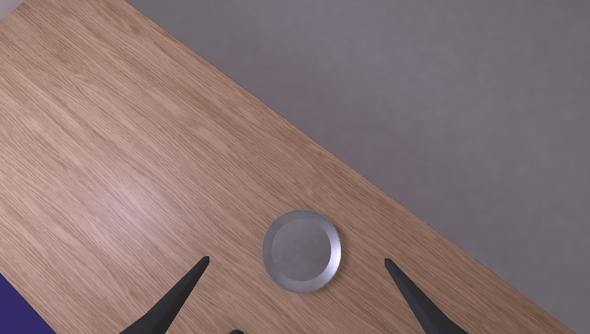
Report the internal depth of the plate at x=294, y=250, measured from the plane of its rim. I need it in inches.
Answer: roughly 0.3 inches
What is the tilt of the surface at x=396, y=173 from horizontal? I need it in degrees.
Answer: roughly 0°
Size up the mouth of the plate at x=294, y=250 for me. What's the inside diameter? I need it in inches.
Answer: roughly 5.3 inches
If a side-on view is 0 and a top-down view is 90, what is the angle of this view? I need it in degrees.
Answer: roughly 76°
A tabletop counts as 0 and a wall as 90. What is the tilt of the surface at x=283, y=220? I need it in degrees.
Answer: roughly 26°
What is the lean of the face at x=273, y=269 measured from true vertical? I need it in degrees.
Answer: roughly 66°
